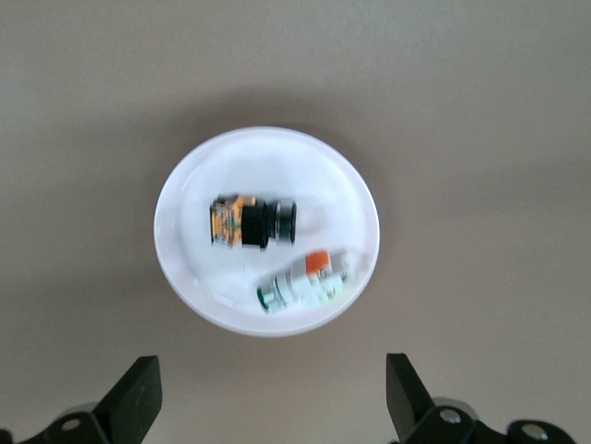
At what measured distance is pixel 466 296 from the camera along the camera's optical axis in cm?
35.9

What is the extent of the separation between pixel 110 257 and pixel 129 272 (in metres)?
0.021

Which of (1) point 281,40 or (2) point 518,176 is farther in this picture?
(2) point 518,176

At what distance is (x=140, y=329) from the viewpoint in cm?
37.0

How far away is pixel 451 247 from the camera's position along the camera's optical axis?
13.40 inches

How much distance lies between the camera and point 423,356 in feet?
1.258

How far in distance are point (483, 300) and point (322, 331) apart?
0.156 meters

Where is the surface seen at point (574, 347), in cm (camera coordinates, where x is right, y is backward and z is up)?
(28.2, -38.1, -12.6)

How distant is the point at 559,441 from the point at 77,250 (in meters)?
0.359

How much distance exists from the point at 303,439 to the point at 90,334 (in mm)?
253

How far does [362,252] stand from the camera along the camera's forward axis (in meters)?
0.333

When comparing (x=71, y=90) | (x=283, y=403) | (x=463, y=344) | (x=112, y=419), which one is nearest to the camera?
(x=112, y=419)

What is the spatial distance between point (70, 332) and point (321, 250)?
0.257 m

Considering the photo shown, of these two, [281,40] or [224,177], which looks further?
[224,177]

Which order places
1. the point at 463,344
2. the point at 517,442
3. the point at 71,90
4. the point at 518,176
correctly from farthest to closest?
the point at 463,344, the point at 518,176, the point at 71,90, the point at 517,442

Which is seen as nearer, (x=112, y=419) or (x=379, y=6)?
(x=112, y=419)

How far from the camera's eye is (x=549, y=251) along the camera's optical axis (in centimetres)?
34.2

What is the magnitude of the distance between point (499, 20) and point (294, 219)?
210 millimetres

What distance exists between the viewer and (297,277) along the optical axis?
1.042ft

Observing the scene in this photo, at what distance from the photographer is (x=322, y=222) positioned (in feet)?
1.080

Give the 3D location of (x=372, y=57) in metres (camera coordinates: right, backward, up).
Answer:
(0.058, -0.284, 0.122)

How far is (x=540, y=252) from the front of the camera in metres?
0.342

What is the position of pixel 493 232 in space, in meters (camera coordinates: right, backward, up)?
(0.175, -0.335, -0.009)
